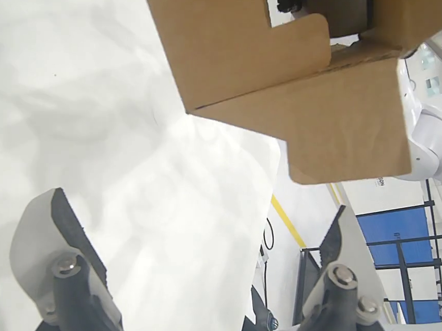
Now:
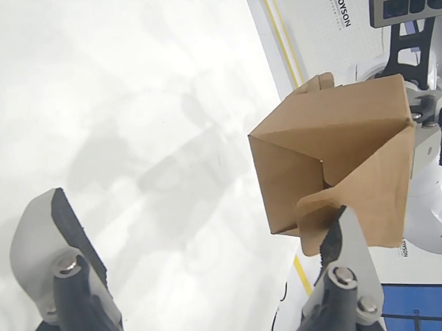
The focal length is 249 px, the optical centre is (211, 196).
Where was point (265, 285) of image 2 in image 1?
[238, 246]
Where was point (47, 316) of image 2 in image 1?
on the gripper
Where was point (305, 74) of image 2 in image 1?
hidden
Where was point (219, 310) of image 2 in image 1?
[184, 286]
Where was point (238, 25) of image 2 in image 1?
out of view
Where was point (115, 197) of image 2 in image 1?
[0, 184]
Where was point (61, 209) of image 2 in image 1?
on the gripper
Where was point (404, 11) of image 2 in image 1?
out of view
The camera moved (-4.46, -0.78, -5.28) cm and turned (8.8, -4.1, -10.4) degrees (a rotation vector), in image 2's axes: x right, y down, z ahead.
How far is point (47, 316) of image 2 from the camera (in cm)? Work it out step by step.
Match in image 1: it moves with the camera, so can't triangulate
Depth ≈ 7.4 cm
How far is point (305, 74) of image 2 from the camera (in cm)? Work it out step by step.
Match in image 1: hidden, so can't triangulate
Depth ≈ 273.4 cm
